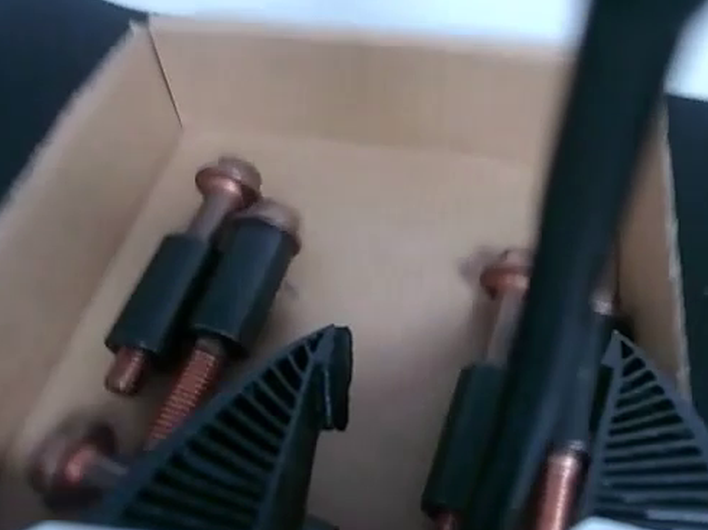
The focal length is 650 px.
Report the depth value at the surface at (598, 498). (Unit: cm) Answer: about 8.5 centimeters
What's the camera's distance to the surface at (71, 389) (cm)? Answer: about 16.4 centimeters
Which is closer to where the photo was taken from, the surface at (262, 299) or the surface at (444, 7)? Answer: the surface at (262, 299)
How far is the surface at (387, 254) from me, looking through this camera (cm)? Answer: about 17.0 centimeters
